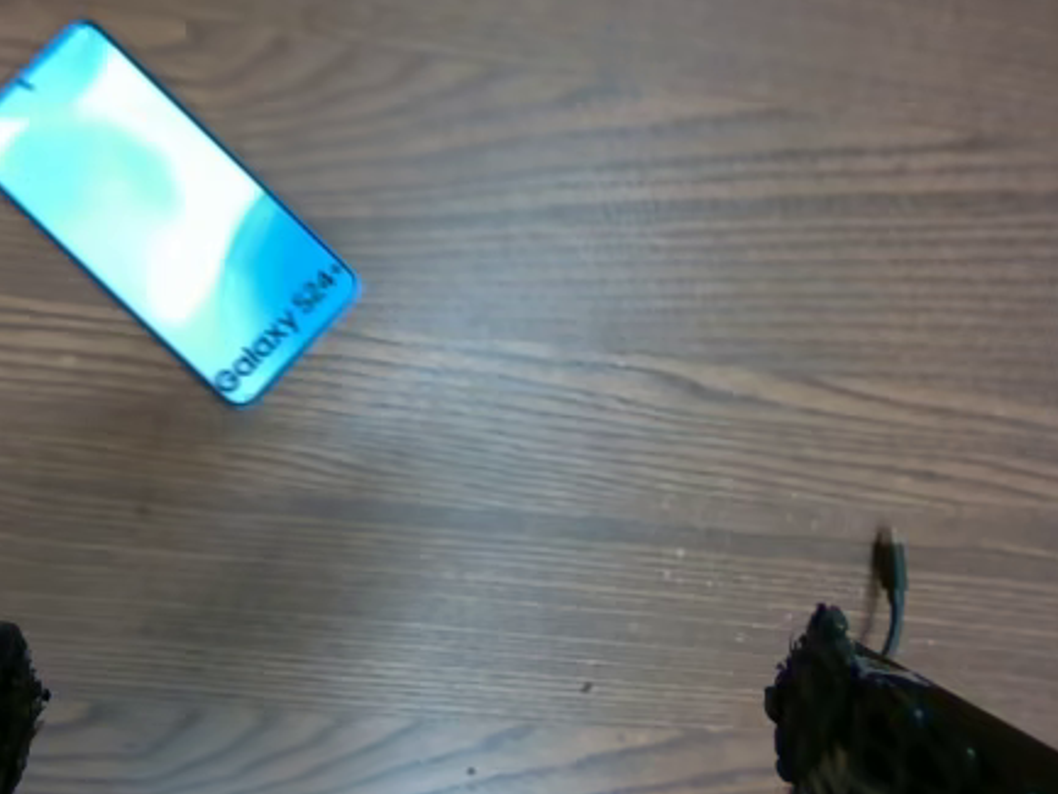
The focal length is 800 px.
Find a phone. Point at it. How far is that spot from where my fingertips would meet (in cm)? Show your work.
Where the fingertips would meet: pixel (414, 668), depth ≈ 9.5 cm
Phone: pixel (86, 142), depth ≈ 31.2 cm
Ahead = object depth − fingertip depth = 31.2 − 9.5 = 21.7 cm
Right of the fingertips ≈ -13.2 cm
Down from the fingertips ≈ -13.0 cm
Distance = √(ahead² + right² + down²) = √(21.7² + (-13.2)² + (-13.0)²) = 28.5 cm
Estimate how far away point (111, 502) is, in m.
0.323
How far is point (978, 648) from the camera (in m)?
0.365
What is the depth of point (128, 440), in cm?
32.4
